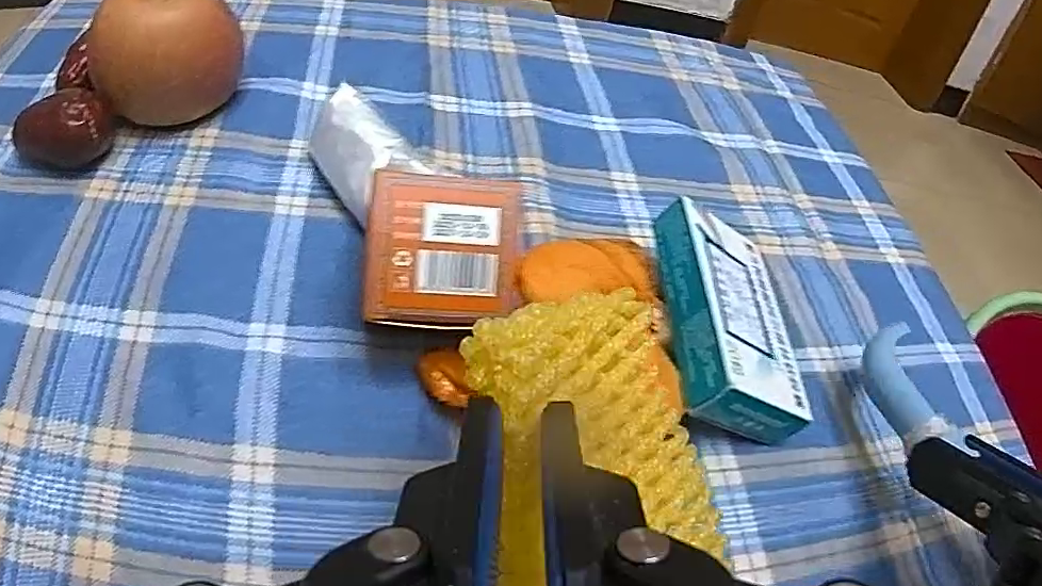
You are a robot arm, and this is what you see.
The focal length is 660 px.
> To put the white wrapper at (356, 143) at the small orange carton at (441, 249), which way in the frame must it move? Answer with up or down.
Options: down | up
down
> Taking the white wrapper at (356, 143) as the fixed target, in which direction, right or left, must the apple at (169, 68) travel within the frame?
Options: left | right
right
> Which horizontal direction in the frame leads the small orange carton at (441, 249) to the apple at (169, 68)?
Options: right | left
left
